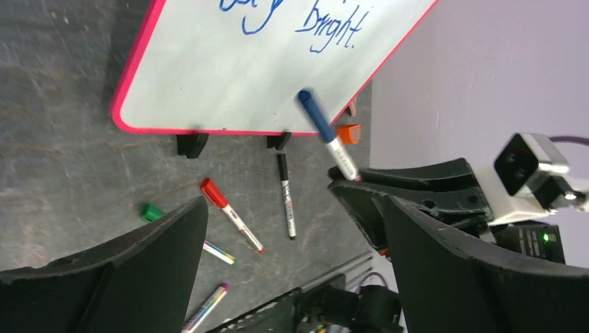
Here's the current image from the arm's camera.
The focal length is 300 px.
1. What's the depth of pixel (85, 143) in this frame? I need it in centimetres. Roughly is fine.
24 cm.
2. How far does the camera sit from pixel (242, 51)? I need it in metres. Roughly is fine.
0.26 m.
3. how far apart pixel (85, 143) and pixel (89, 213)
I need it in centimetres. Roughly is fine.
6 cm.
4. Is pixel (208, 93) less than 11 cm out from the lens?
No.
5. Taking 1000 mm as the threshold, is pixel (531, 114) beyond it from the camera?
No.
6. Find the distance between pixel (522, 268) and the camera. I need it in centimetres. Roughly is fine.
7 cm.
